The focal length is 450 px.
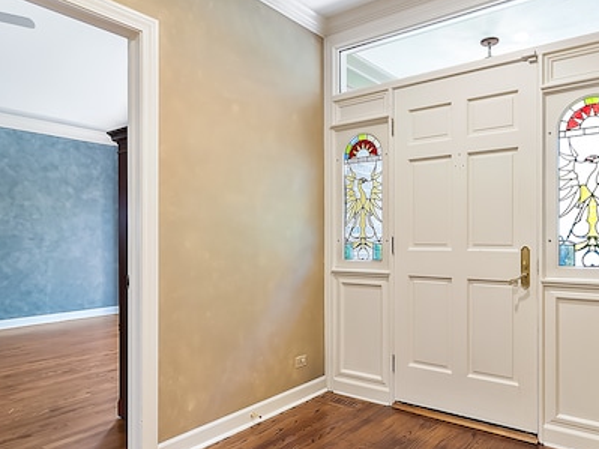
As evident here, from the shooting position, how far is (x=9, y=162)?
6466 millimetres

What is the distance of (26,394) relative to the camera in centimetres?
368

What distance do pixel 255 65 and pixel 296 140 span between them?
23.3 inches

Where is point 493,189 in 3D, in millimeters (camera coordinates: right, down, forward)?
(1220, -216, 2752)

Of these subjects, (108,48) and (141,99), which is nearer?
(141,99)

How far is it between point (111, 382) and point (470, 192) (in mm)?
3288

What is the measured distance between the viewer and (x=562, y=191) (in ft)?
8.26

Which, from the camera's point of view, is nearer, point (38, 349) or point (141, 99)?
point (141, 99)

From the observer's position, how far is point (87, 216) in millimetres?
7331

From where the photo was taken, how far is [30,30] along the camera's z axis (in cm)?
389

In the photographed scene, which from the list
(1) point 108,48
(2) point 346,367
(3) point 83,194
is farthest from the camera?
(3) point 83,194

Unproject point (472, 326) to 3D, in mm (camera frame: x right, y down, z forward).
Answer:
(1125, 663, 2837)

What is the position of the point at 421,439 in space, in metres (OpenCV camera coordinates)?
(0.74, 1.29, 2.64)

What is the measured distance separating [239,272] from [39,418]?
5.59ft

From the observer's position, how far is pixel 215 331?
279cm

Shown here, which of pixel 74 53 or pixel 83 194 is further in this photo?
pixel 83 194

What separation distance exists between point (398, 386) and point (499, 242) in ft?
4.11

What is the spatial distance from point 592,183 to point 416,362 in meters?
1.59

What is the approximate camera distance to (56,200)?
6.94 m

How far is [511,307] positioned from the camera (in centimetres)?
267

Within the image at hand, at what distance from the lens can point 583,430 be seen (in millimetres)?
2382

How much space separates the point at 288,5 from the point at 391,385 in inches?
111

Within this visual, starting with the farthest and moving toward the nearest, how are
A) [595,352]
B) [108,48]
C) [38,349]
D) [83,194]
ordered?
[83,194] → [38,349] → [108,48] → [595,352]
